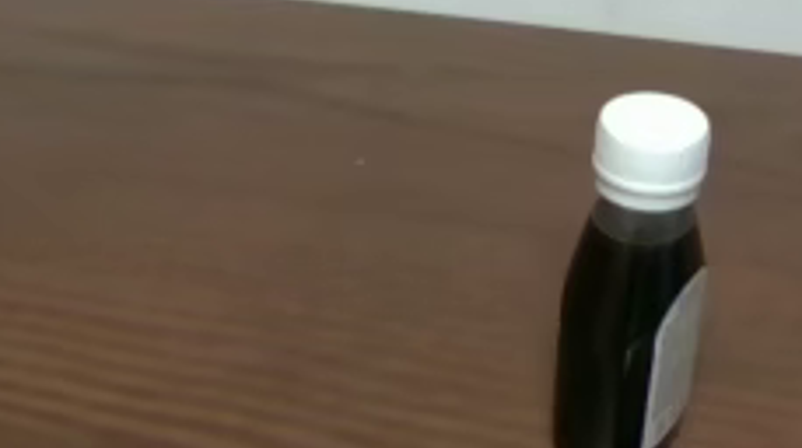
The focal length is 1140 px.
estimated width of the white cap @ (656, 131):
2.8 centimetres
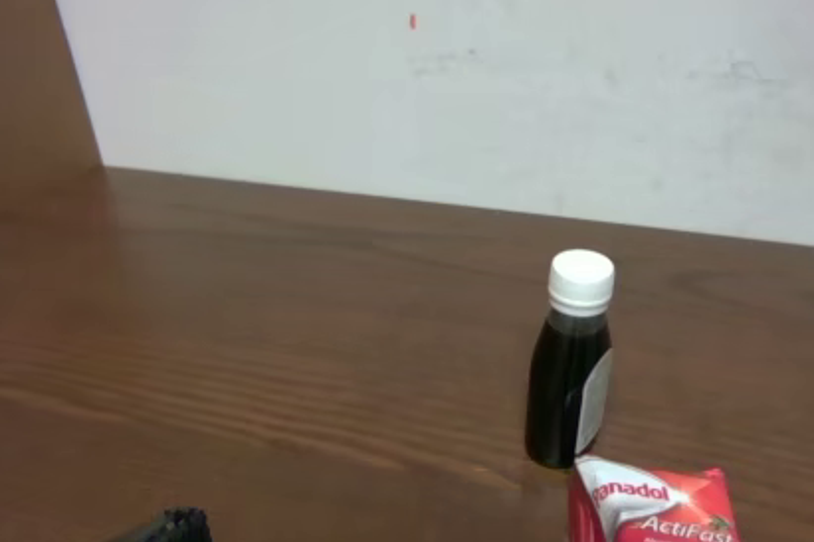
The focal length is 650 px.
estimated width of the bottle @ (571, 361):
3.9 centimetres
